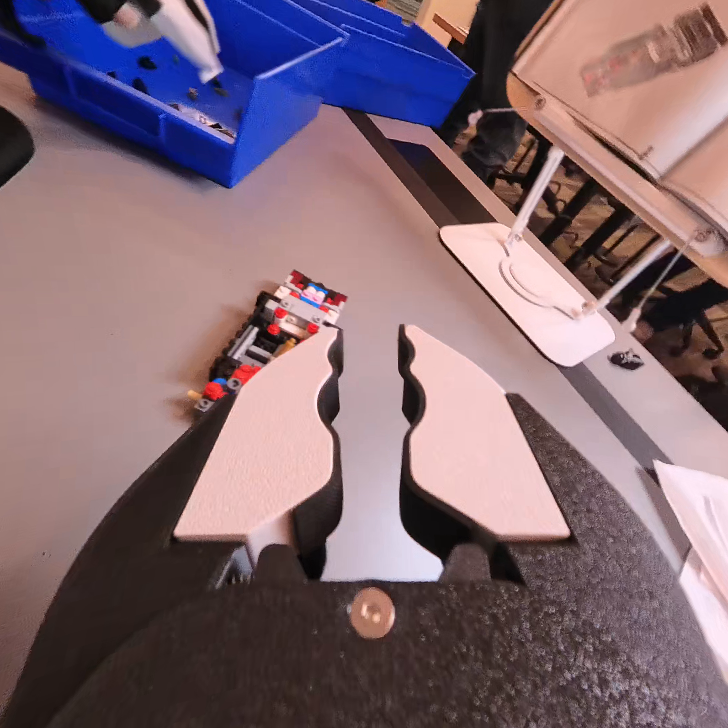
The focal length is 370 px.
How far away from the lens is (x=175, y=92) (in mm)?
419

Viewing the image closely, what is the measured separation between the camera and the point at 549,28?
340mm

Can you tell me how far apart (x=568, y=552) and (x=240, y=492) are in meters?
0.06

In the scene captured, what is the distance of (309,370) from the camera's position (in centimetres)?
10.4

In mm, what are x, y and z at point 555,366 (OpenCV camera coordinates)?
(199, 2, 379)

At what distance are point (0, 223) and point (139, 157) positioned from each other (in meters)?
0.13

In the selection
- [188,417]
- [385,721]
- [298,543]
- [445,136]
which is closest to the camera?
[385,721]

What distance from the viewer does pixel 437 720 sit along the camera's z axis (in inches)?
1.64

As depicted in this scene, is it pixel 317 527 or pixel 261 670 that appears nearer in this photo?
pixel 261 670

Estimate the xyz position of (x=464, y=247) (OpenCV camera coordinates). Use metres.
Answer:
(0.124, -0.145, 0.449)

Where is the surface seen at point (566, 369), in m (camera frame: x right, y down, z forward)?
(0.215, 0.005, 0.384)

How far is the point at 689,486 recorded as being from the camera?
33.0 cm

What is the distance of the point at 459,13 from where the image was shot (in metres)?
4.23

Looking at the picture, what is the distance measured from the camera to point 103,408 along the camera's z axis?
20.4cm

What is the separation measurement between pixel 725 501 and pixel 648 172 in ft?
1.00

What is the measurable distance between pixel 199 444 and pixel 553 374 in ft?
1.21

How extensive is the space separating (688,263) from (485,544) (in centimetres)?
252.1

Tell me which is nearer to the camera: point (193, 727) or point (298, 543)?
point (193, 727)

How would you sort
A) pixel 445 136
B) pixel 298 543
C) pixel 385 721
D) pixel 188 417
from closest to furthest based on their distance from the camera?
pixel 385 721
pixel 298 543
pixel 188 417
pixel 445 136

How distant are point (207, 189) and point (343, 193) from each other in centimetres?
15.3

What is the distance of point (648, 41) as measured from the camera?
27.8 centimetres

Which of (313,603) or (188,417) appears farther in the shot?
(188,417)

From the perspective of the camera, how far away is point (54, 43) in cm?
32.5
